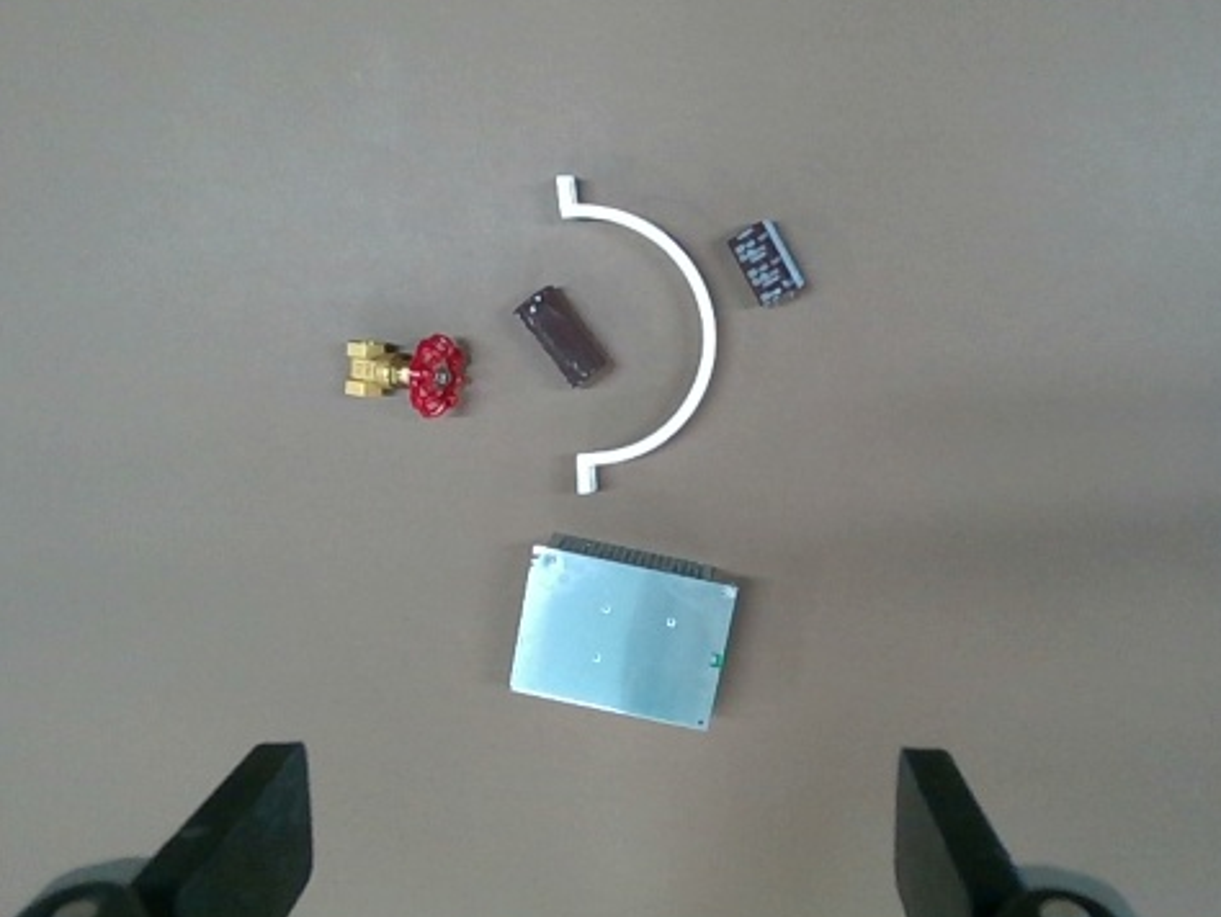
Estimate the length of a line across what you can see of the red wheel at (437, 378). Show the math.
Physical size: about 4.9 cm
Edge pixels: (437, 336), (437, 415)
Size in the image = 415 - 336 = 79 px
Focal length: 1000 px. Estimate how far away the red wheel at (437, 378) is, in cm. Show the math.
Distance from the camera = focal length * physical size / size in the image = 1000 * 4.9 / 79 = 62.0 cm
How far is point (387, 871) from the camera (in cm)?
70.1
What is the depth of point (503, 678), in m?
0.676
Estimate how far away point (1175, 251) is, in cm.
61.1
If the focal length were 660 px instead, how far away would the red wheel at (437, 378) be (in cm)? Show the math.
Distance from the camera = focal length * physical size / size in the image = 660 * 4.9 / 79 = 40.9 cm
